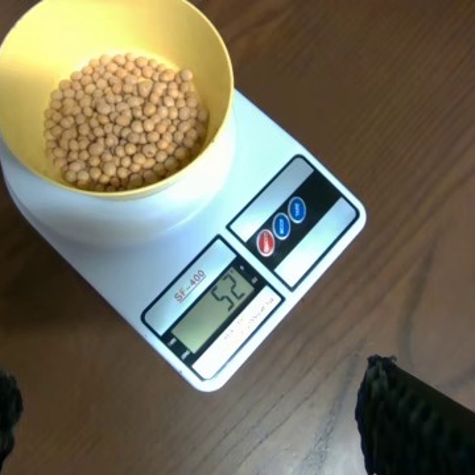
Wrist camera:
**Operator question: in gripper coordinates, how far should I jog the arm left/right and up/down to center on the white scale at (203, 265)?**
0.3 inches right / 2.1 inches down.

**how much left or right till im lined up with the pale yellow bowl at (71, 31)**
2.6 inches left.

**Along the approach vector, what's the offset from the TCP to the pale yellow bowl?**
7.4 inches.

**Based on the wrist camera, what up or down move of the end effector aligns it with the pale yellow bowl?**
2.8 inches up.

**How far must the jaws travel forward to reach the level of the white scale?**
5.9 inches.

